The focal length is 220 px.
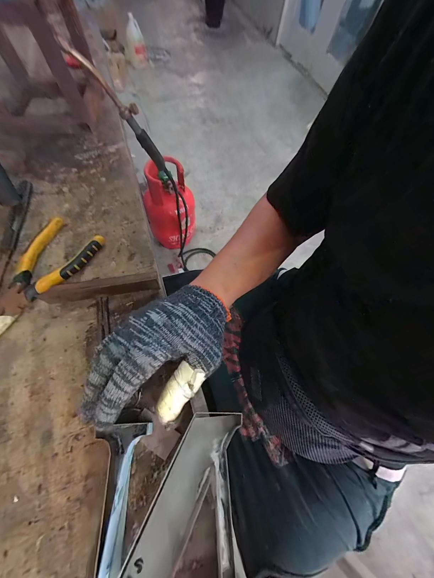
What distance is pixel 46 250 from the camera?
29.9cm

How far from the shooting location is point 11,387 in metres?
0.233

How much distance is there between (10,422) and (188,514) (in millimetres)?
194

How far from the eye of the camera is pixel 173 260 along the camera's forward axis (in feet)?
4.005

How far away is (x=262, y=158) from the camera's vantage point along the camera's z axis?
1.712 meters

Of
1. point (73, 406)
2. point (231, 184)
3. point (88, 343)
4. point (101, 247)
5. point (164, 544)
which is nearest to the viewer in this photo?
point (164, 544)

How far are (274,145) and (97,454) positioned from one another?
1.983m

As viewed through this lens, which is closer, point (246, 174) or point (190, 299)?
point (190, 299)

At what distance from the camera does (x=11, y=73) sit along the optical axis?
1.419 feet

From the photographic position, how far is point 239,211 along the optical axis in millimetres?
1415

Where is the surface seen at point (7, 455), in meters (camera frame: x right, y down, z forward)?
(-0.197, 0.157, 0.209)

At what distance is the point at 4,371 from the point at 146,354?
7.10 inches

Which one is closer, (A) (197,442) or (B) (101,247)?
(A) (197,442)

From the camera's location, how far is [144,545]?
18.4 centimetres

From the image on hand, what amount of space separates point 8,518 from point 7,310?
0.195 metres

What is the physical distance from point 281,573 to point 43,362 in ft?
1.695

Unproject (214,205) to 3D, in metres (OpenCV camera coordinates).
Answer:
(-0.014, -0.520, 1.376)

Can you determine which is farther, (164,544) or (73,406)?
(73,406)

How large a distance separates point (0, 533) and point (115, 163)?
46.1 cm

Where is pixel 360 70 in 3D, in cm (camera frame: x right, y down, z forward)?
(13.2, -20.1, 20.4)

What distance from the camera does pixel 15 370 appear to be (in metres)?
0.240

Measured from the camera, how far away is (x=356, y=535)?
34.0 cm

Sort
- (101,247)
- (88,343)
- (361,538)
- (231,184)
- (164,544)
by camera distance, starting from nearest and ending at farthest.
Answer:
(164,544) → (88,343) → (101,247) → (361,538) → (231,184)
